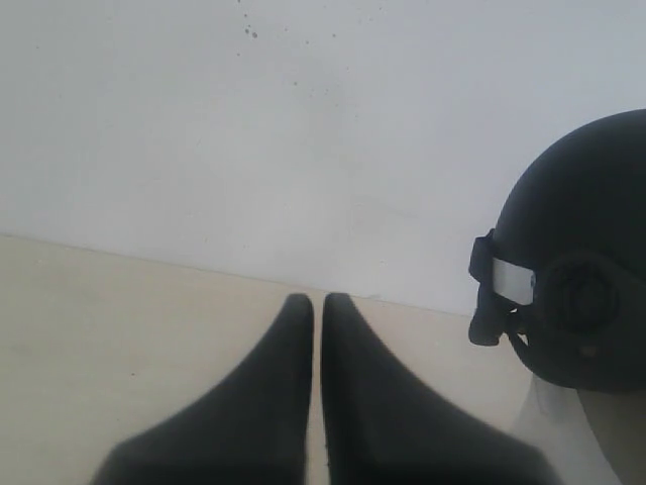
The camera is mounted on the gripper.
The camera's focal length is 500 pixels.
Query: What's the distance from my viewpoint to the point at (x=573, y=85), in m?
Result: approx. 0.67 m
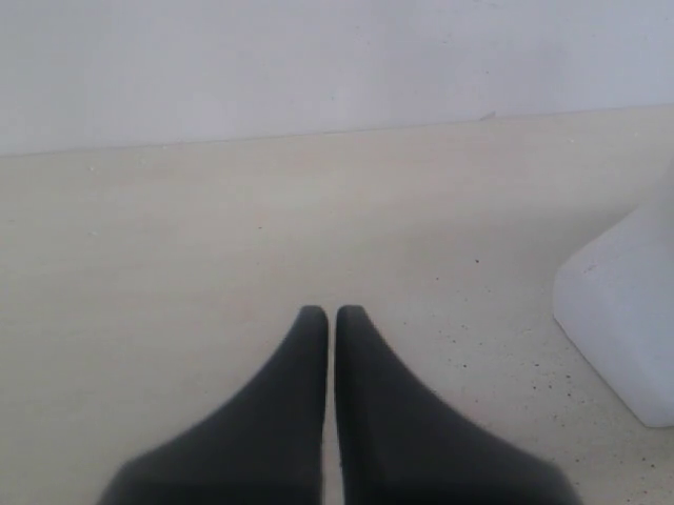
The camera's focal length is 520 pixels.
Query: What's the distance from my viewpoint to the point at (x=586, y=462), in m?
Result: approx. 0.29 m
